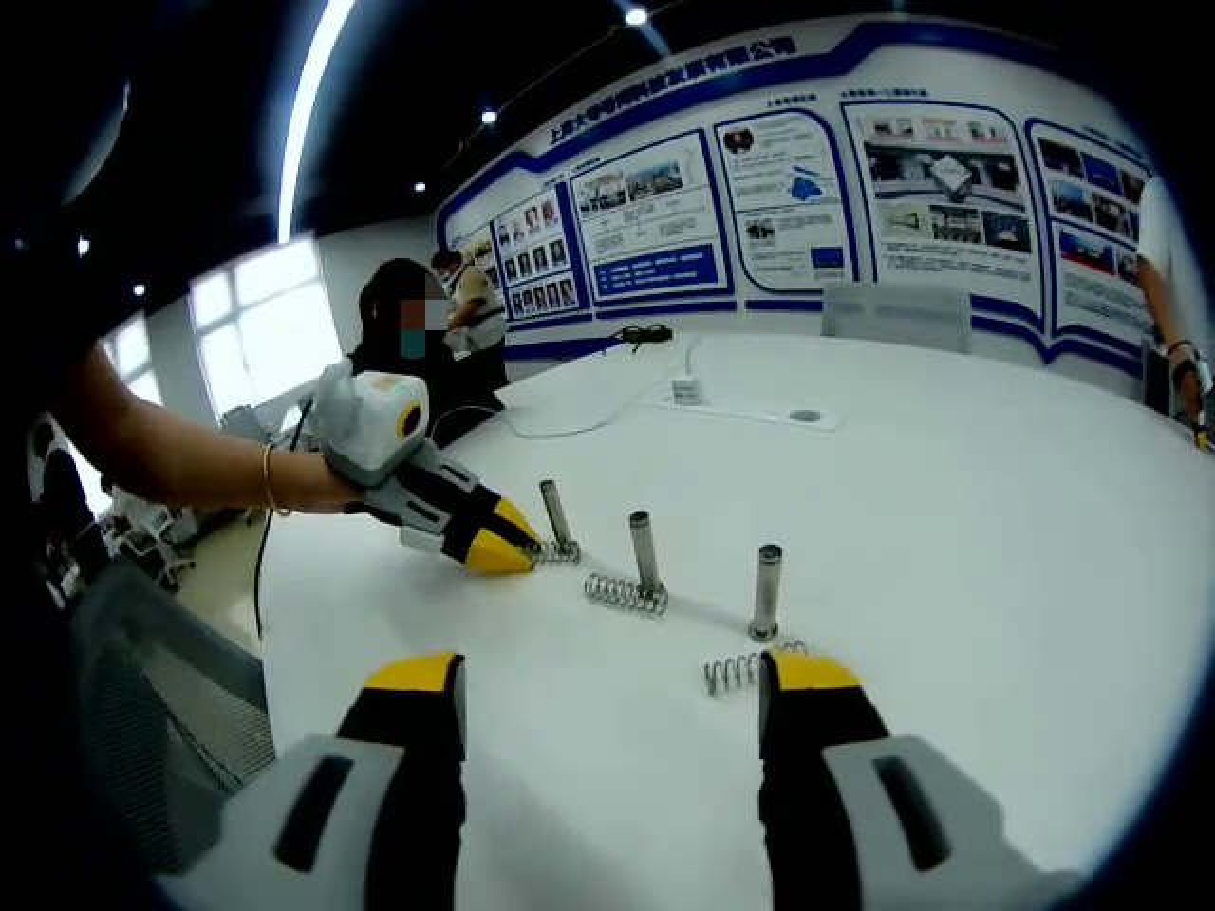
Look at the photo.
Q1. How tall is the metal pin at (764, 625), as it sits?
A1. Approx. 5.7 centimeters.

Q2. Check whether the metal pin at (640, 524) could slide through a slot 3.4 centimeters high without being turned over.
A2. No.

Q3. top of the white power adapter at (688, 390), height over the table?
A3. Approx. 3.9 centimeters.

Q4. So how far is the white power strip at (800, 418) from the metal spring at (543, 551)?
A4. Approx. 34.1 centimeters.

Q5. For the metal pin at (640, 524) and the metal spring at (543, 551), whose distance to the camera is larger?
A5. The metal spring.

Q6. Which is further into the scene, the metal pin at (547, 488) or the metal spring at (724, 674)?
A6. The metal pin.

